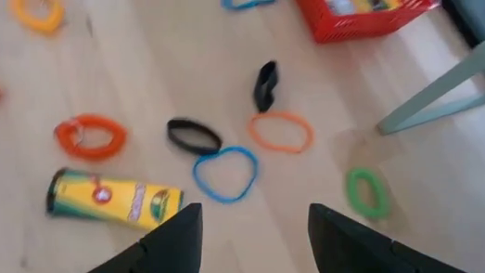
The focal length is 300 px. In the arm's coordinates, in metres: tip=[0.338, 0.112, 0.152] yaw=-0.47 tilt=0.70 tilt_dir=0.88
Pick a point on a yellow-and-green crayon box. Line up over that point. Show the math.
Yellow-and-green crayon box: pixel (87, 195)
Going straight down, the gripper lands at: (209, 246)
Offset right in the picture: about -0.102 m
Offset up in the picture: about 0.037 m
Picture right, in the arm's axes = (cos(yaw), sin(yaw)) = (cos(-0.47), sin(-0.47)) = (0.892, -0.453)
Picture up, in the arm's axes = (-sin(yaw), cos(yaw)) = (0.453, 0.892)
Move = offset right * picture right + offset up * picture up = -0.102 * (0.892, -0.453) + 0.037 * (0.453, 0.892) = (-0.074, 0.079) m
New position = tip + move = (0.338, 0.112) + (-0.074, 0.079) = (0.264, 0.191) m
Distance to move = sqrt((-0.074)^2 + 0.079^2) = 0.108 m
Already lined up (within 0.02 m)? 0.108 >= 0.02, so no
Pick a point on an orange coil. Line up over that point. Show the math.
Orange coil: pixel (69, 130)
Going straight down, the gripper lands at: (209, 246)
Offset right in the picture: about -0.129 m
Offset up in the picture: about 0.097 m
Picture right, in the arm's axes = (cos(yaw), sin(yaw)) = (cos(-0.47), sin(-0.47)) = (0.892, -0.453)
Picture up, in the arm's axes = (-sin(yaw), cos(yaw)) = (0.453, 0.892)
Move = offset right * picture right + offset up * picture up = -0.129 * (0.892, -0.453) + 0.097 * (0.453, 0.892) = (-0.071, 0.145) m
New position = tip + move = (0.338, 0.112) + (-0.071, 0.145) = (0.267, 0.257) m
Distance to move = sqrt((-0.071)^2 + 0.145^2) = 0.161 m
Already lined up (within 0.02 m)? 0.161 >= 0.02, so no
